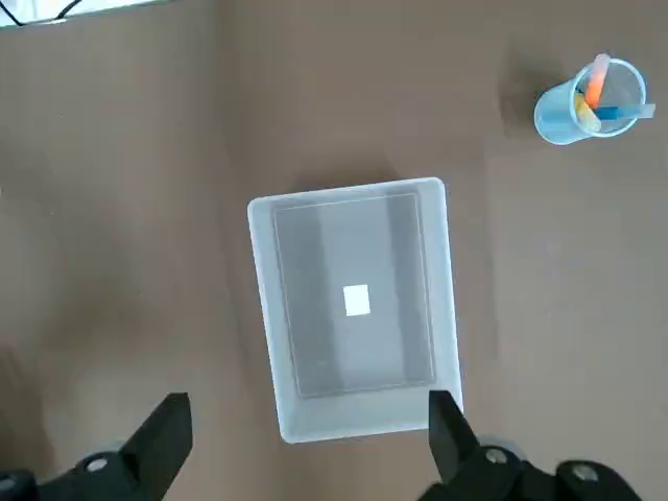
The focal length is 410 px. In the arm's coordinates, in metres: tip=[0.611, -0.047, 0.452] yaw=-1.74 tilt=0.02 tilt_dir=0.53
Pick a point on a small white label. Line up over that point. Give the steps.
Small white label: at (356, 294)
Going straight down, the gripper lands at: (334, 259)
Gap right in the image: about 0.031 m
Gap up in the image: about -0.052 m
Image right, in the arm's axes = (cos(yaw), sin(yaw)) = (cos(-1.74), sin(-1.74)) = (-0.168, -0.986)
Image up, in the arm's axes = (-sin(yaw), cos(yaw)) = (0.986, -0.168)
Move = gap right * image right + gap up * image up = 0.031 * (-0.168, -0.986) + (-0.052) * (0.986, -0.168) = (-0.056, -0.022) m
New position = tip + move = (0.611, -0.047) + (-0.056, -0.022) = (0.555, -0.069) m
Distance to move = sqrt((-0.056)^2 + (-0.022)^2) = 0.060 m
Lined up to begin with (within 0.02 m)? 0.060 >= 0.02, so no
